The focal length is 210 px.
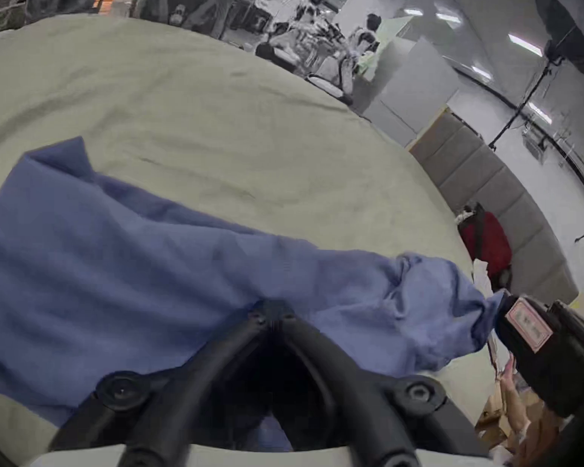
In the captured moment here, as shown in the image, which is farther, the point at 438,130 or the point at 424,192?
the point at 438,130

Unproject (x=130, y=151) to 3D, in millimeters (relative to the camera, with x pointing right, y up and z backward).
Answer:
(-131, 64, -132)

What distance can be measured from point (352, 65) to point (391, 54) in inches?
35.91

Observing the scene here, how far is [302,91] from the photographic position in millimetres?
554

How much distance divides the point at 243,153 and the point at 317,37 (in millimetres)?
3574

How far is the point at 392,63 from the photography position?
2236mm

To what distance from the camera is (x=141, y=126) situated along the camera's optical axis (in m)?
0.151

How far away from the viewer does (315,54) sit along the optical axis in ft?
8.776

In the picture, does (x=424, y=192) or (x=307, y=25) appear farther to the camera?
(x=307, y=25)

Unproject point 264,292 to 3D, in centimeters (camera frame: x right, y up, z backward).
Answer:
(-1.5, -3.2, -11.5)

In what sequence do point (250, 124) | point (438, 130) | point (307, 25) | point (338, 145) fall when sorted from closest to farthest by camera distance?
point (250, 124), point (338, 145), point (438, 130), point (307, 25)

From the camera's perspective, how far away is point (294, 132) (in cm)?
31.2

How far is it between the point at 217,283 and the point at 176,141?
144mm

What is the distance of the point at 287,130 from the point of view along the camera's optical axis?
306 mm

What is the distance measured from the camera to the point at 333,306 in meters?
0.143

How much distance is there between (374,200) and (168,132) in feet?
0.994

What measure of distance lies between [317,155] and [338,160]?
5.5cm

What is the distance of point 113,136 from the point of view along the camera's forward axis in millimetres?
127

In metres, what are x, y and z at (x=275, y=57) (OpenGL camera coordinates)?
(-0.189, 2.632, -2.494)

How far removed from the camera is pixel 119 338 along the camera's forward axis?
0.077 m

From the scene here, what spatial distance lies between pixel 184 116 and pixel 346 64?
2.925 m

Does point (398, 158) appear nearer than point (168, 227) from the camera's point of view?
No

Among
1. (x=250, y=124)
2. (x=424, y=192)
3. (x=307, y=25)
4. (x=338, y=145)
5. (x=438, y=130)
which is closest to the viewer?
(x=250, y=124)
